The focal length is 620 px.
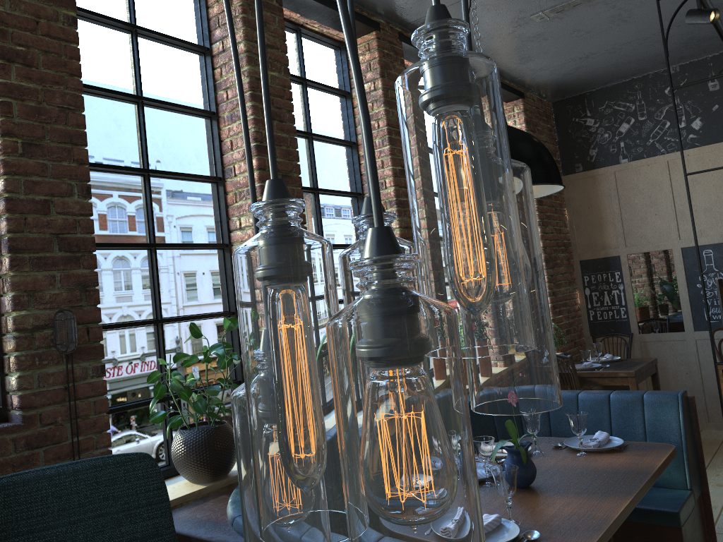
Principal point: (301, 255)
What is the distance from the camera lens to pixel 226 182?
3158 mm

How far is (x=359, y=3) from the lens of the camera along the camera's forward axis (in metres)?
3.88

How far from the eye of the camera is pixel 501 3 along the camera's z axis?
408cm

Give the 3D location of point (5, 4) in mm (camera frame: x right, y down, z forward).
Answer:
(-1033, -869, 2158)

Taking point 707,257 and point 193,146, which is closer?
point 193,146

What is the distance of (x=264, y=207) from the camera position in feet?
1.55

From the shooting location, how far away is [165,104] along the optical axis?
2.96 metres

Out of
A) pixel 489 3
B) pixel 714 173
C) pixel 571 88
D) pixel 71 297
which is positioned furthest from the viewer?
pixel 571 88

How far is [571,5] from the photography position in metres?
3.91

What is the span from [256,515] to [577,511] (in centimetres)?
210

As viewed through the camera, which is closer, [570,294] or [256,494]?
[256,494]

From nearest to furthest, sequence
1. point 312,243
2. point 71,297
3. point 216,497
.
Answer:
1. point 312,243
2. point 71,297
3. point 216,497

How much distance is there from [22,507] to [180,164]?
5.60 ft

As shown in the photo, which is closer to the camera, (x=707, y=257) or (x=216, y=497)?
(x=216, y=497)

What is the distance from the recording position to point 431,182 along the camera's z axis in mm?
445

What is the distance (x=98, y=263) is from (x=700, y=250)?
5.35m

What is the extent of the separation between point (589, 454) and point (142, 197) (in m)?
2.38

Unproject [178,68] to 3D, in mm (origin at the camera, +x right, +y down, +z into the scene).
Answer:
(-616, -926, 3093)

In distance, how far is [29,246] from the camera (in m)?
2.10

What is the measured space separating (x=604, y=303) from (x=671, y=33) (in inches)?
99.9

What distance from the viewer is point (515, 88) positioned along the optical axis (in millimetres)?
5740

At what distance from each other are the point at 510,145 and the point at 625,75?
168 inches

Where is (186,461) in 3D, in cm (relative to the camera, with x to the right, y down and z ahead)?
(-47, 83, 251)
